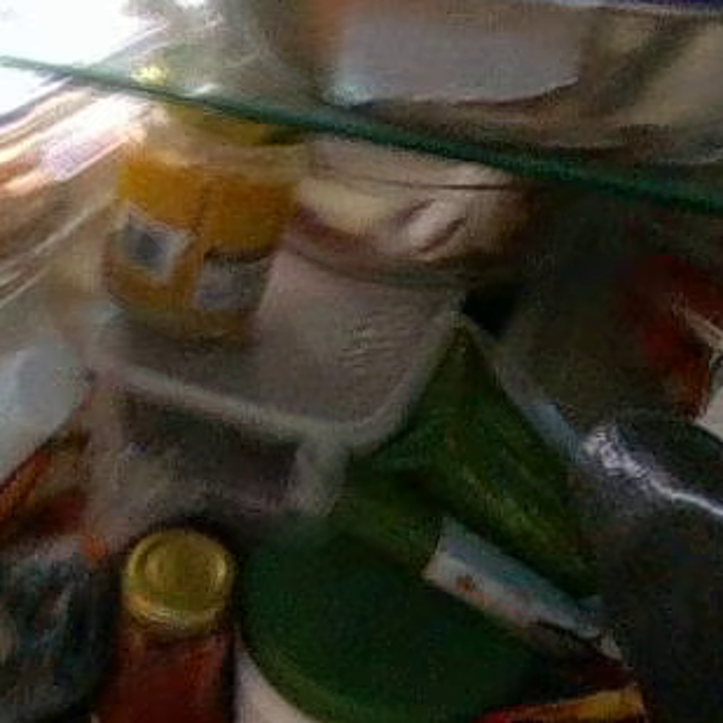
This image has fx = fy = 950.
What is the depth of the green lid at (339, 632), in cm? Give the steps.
True size ~ 8.8 cm
Edge pixels: (242, 576), (481, 714)
Size in the image = sqrt((481 - 242)**2 + (714 - 576)**2) = 276 px
Distance = focal length * true size / size in the image = 950 * 8.8 / 276 = 30.3 cm
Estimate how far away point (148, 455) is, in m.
0.33
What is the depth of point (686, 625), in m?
0.08
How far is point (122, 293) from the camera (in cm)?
34.7
